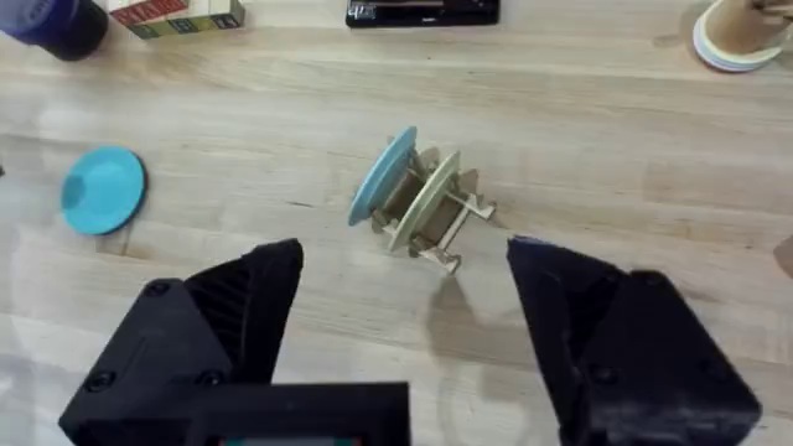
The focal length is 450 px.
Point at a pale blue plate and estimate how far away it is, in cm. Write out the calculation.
Location: (387, 172)
Edges: (352, 224), (416, 129)
Span in the image = sqrt((416 - 352)^2 + (224 - 129)^2) = 115 px
Real span: about 10.7 cm
Distance from the camera = focal length * real span / span in the image = 450 * 10.7 / 115 = 41.9 cm
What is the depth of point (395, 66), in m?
0.541
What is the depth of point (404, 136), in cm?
40.2
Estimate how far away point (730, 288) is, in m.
0.424
